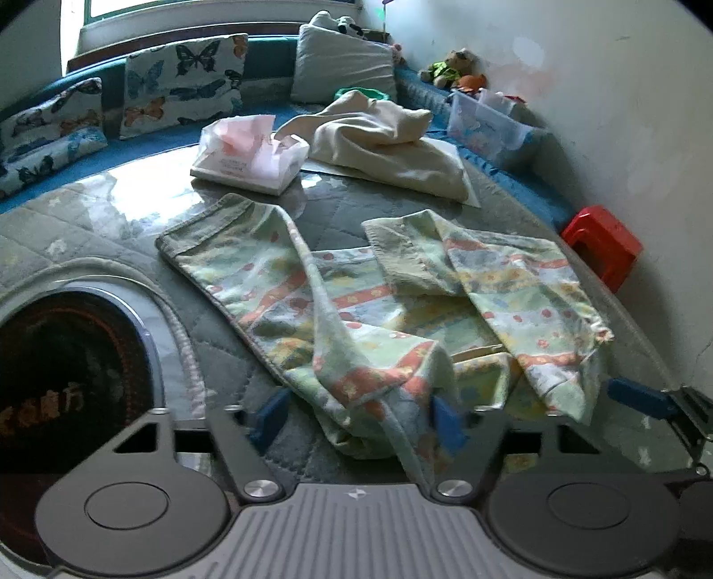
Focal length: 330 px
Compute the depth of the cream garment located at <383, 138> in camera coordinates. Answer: 15.3 in.
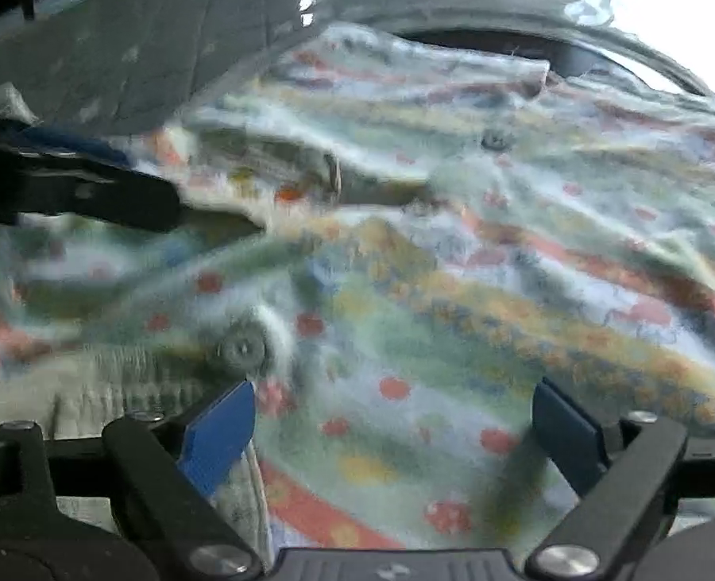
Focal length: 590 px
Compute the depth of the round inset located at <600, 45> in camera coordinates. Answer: 13.9 in.
